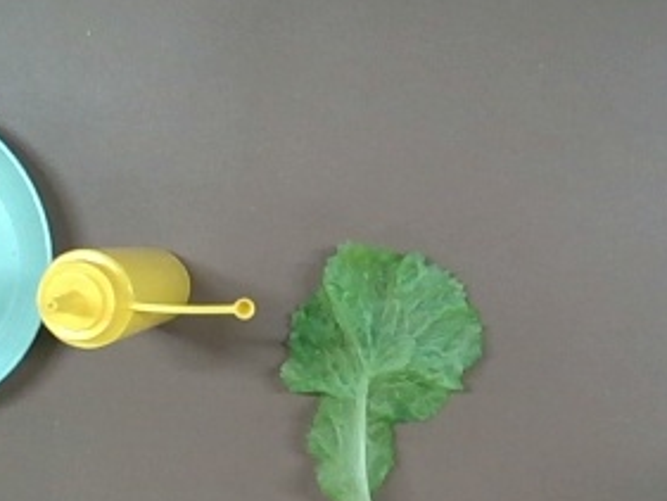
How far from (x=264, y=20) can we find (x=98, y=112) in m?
0.117

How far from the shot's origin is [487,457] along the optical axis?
577mm

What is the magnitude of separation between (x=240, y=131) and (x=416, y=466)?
9.38 inches

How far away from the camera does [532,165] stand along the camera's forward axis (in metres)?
0.574

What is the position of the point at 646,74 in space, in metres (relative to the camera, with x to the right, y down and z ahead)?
(0.191, -0.105, 0.569)

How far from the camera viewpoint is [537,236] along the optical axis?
57.4cm

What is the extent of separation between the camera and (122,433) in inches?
23.20

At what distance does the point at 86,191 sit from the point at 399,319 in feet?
0.695

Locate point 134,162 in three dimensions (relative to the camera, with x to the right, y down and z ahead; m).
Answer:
(-0.124, -0.053, 0.586)

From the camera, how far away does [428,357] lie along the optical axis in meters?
0.567

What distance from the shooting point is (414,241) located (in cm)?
57.8

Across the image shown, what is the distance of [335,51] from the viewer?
57.8cm

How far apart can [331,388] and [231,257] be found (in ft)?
0.339

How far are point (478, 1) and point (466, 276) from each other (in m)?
0.166

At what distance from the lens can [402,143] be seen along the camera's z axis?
0.577 m

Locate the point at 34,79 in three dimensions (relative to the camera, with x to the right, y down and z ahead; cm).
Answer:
(-18.5, -10.4, 58.8)

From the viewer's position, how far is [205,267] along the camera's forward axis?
585 millimetres

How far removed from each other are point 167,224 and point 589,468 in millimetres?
311
